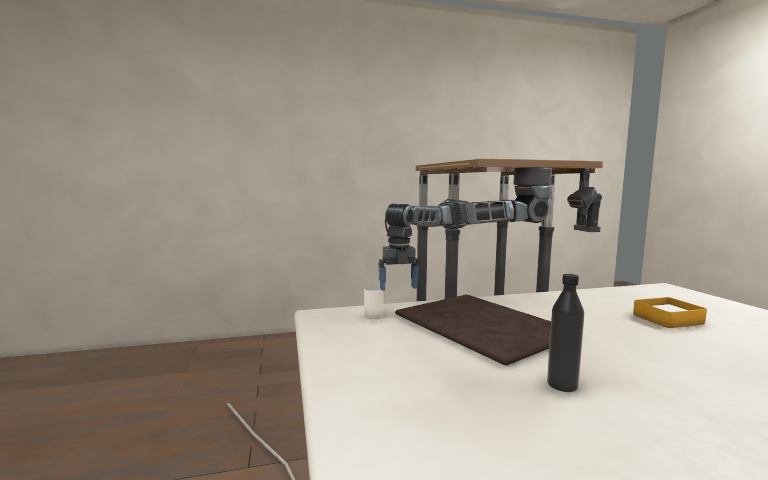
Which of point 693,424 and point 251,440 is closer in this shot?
point 693,424

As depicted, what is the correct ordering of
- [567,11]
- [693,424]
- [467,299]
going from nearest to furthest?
[693,424]
[467,299]
[567,11]

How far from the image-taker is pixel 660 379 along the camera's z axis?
0.936 m

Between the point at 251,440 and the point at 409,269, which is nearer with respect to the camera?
the point at 251,440

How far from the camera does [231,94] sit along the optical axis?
283.4cm

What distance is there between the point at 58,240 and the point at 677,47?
193.91 inches

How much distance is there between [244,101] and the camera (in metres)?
2.862

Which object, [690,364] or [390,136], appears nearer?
[690,364]

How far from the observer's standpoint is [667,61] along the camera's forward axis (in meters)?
3.320

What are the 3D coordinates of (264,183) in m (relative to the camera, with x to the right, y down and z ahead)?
(-0.902, -0.427, 2.977)

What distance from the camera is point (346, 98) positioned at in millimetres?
3037

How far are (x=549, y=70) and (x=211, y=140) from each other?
284.8 cm

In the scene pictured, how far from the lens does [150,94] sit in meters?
2.709

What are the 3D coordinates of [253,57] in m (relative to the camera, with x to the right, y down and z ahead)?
(-0.938, -1.312, 2.835)

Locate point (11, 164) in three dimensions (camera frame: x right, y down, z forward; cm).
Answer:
(-242.9, -49.2, 257.1)

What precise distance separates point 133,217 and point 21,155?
74.5 centimetres

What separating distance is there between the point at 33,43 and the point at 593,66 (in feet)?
13.912

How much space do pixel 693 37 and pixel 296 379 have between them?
391.9 cm

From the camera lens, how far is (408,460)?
0.661 metres

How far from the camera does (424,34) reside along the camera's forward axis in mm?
3115

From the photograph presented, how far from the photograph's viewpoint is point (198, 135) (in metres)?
2.819

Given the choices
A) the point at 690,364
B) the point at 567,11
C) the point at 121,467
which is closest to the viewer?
the point at 690,364

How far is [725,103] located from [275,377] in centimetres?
371.6
